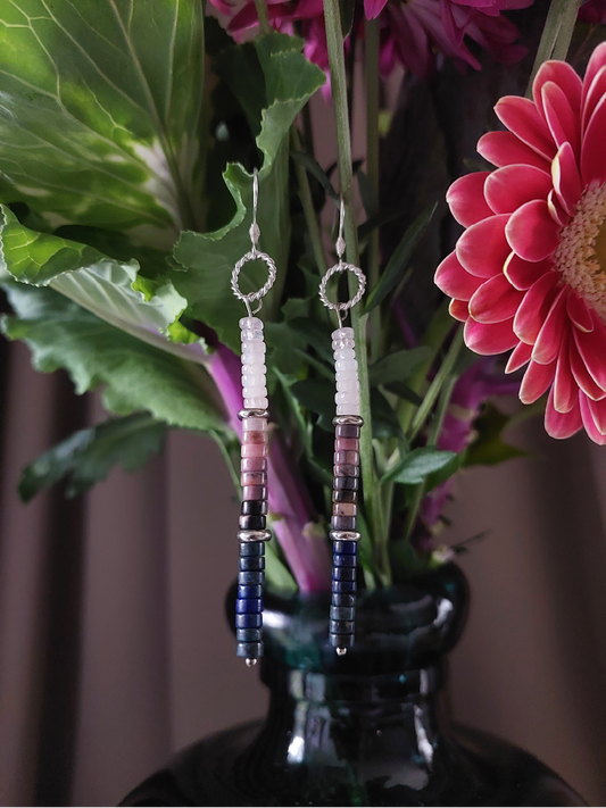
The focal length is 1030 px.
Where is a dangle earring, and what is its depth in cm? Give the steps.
Pixel: (252, 452)
Edge pixels: (249, 664), (256, 169)
Size in the image = √((256 - 249)² + (664 - 169)²) = 495 px
True size ≈ 8.6 cm
Depth = focal length · true size / size in the image = 1030 · 8.6 / 495 = 17.9 cm
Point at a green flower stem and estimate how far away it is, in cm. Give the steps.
Pixel: (372, 173)
Edge pixels: (368, 19), (375, 360)
Size in the image = √((375 - 368)² + (360 - 19)²) = 341 px
True size ≈ 6.3 cm
Depth = focal length · true size / size in the image = 1030 · 6.3 / 341 = 19.0 cm
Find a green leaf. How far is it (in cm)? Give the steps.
Pixel: (272, 210)
Edge pixels: (210, 326), (301, 40)
Size in the image = √((301 - 210)² + (326 - 40)²) = 300 px
True size ≈ 5.1 cm
Depth = focal length · true size / size in the image = 1030 · 5.1 / 300 = 17.5 cm
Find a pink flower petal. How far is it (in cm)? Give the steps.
Pixel: (564, 381)
Edge pixels: (565, 411), (566, 334)
Size in the image = √((566 - 565)² + (411 - 334)²) = 77 px
True size ≈ 1.3 cm
Depth = focal length · true size / size in the image = 1030 · 1.3 / 77 = 17.4 cm
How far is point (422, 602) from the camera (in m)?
0.19
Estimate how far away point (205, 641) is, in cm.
29.0
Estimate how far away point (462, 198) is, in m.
0.16
